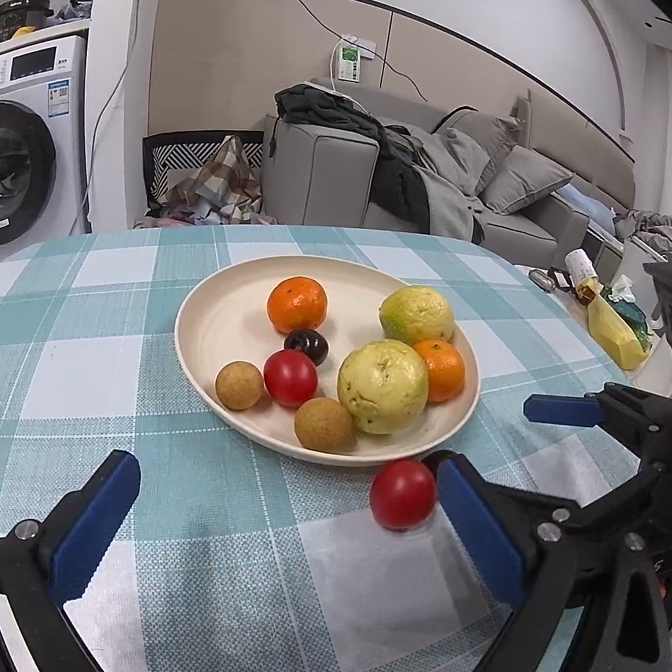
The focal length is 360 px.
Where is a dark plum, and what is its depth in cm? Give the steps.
Pixel: (306, 346)
Edges: (289, 333), (327, 355)
Span in the image = √((327 − 289)² + (355 − 333)²) = 44 px
Actual span ≈ 2.6 cm
Depth = focal length × actual span ÷ span in the image = 360 × 2.6 ÷ 44 = 21.3 cm
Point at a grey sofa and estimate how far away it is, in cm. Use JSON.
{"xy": [514, 236], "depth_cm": 108.2}
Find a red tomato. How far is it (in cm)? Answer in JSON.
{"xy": [291, 378], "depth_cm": 18.3}
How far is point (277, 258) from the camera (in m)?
0.286
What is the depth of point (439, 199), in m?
0.936
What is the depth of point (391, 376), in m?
0.161
